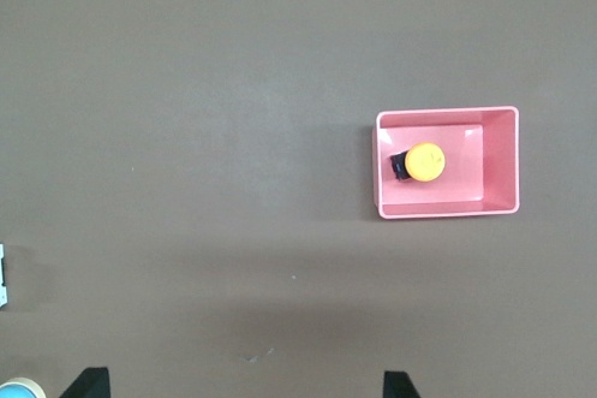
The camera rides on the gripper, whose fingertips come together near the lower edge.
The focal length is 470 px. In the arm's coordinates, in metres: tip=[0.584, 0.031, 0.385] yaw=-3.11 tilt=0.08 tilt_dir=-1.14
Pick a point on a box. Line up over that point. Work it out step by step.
Box: pixel (495, 164)
Where the gripper would land: (279, 248)
Gap right in the picture ≈ 0.242 m
Gap up in the picture ≈ 0.095 m
Picture right, in the arm's axes = (cos(yaw), sin(yaw)) = (cos(-3.11), sin(-3.11)) = (-1.000, -0.032)
Picture up, in the arm's axes = (-sin(yaw), cos(yaw)) = (0.032, -1.000)
Move = gap right × picture right + gap up × picture up = 0.242 × (-1.000, -0.032) + 0.095 × (0.032, -1.000) = (-0.239, -0.103) m
Goal = tip + move = (0.584, 0.031) + (-0.239, -0.103) = (0.345, -0.072) m
Length of the move = √((-0.239)² + (-0.103)²) = 0.260 m
Already lined up (within 0.02 m)? 0.260 ≥ 0.02, so no
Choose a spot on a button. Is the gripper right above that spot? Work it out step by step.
Button: pixel (424, 161)
Where the gripper would land: (279, 248)
Gap right in the picture ≈ 0.147 m
Gap up in the picture ≈ 0.095 m
Picture right, in the arm's axes = (cos(yaw), sin(yaw)) = (cos(-3.11), sin(-3.11)) = (-1.000, -0.032)
Picture up, in the arm's axes = (-sin(yaw), cos(yaw)) = (0.032, -1.000)
Move = gap right × picture right + gap up × picture up = 0.147 × (-1.000, -0.032) + 0.095 × (0.032, -1.000) = (-0.144, -0.100) m
Goal = tip + move = (0.584, 0.031) + (-0.144, -0.100) = (0.440, -0.069) m
Length of the move = √((-0.144)² + (-0.100)²) = 0.175 m
Lined up (within 0.02 m)? 0.175 ≥ 0.02, so no
